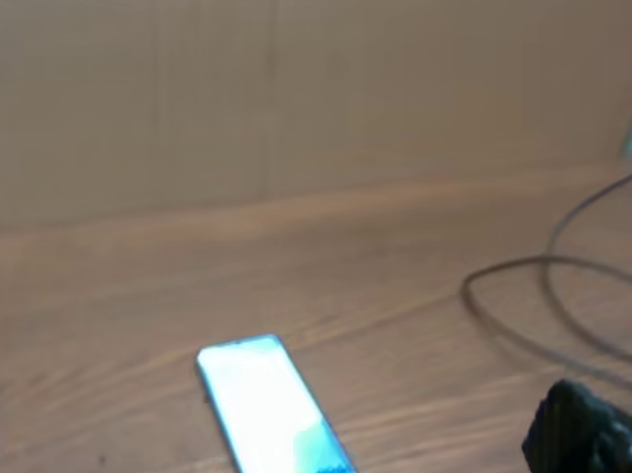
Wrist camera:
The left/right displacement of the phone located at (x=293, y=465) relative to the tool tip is 4 cm right.
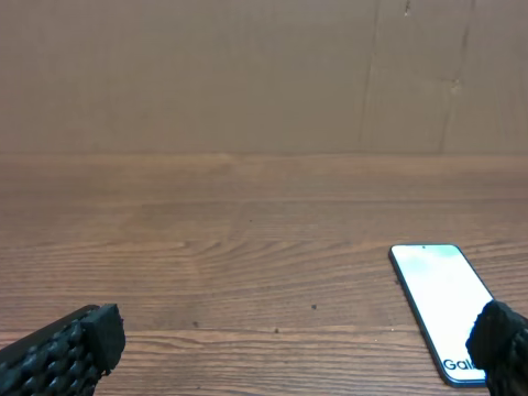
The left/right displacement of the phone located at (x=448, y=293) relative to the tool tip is 15 cm right.
